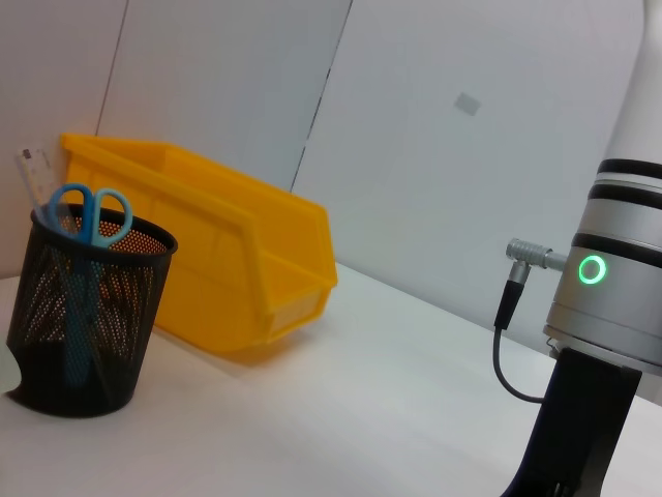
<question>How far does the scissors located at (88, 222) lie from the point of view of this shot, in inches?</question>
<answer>15 inches.</answer>
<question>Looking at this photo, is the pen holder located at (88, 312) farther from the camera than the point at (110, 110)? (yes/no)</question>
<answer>No.</answer>
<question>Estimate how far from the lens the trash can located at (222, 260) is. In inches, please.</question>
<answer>18 inches.</answer>
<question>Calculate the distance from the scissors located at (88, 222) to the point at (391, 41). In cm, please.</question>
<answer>57 centimeters.</answer>
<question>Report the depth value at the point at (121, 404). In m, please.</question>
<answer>0.39 meters.</answer>
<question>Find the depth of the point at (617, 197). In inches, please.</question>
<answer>11 inches.</answer>
